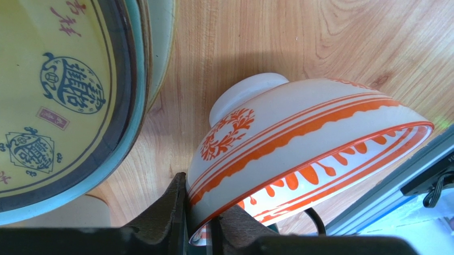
> Width across the red-orange-and-white patterned bowl at (303, 135), please. Answer in millimeters. Roughly is fine. Just the number.
79
> Please tell me the depth of the yellow-patterned plate at (41, 87) as seen from the camera. Answer in millimeters. Roughly is fine. Just the number.
91
